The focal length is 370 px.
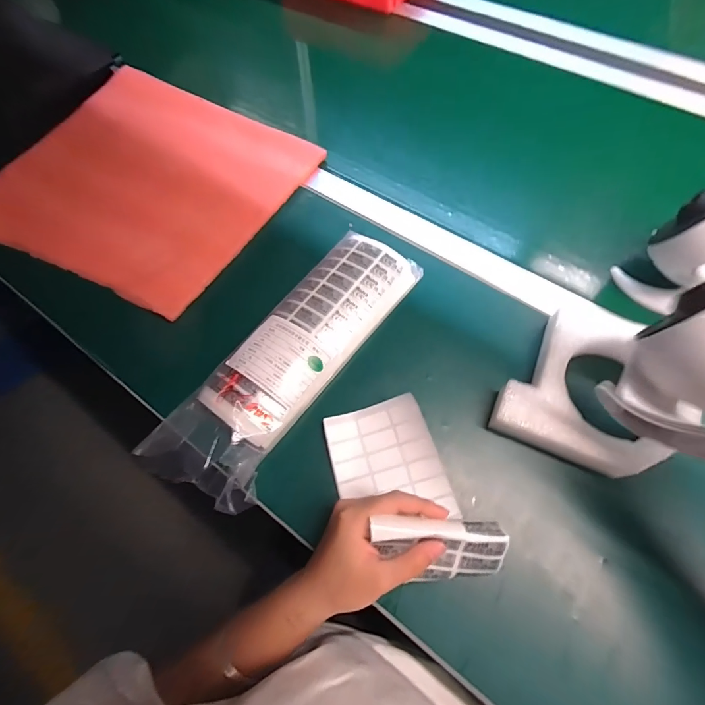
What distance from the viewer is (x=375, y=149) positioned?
3.731 ft

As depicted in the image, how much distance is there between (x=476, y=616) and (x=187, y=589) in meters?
0.735

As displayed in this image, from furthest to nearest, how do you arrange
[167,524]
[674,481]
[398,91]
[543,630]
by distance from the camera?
[398,91]
[167,524]
[674,481]
[543,630]

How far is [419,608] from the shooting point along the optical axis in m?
0.326

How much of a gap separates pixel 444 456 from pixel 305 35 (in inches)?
39.06

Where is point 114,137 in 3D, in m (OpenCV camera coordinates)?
(-0.323, -0.292, 0.507)

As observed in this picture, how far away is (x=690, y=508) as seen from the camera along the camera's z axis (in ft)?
1.145

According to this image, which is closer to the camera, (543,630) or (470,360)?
(543,630)

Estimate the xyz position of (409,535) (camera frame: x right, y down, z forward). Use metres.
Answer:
(0.042, 0.136, 0.278)

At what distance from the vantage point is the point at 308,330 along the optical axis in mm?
401

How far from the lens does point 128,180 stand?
0.453 meters

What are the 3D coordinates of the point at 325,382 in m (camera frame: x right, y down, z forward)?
(-0.029, 0.032, 0.398)

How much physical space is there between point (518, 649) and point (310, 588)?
18.7cm

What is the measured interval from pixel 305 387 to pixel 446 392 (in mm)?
151

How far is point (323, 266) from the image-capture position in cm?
45.2

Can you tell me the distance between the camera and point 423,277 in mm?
450

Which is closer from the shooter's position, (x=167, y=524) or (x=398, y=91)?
(x=167, y=524)

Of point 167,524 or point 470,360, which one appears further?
point 167,524

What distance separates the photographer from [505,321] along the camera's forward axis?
425 mm

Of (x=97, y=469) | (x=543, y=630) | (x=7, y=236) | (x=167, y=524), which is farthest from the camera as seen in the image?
(x=97, y=469)

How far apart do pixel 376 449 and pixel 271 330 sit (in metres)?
0.167

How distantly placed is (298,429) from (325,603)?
0.156 metres

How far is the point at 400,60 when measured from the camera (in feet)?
2.934
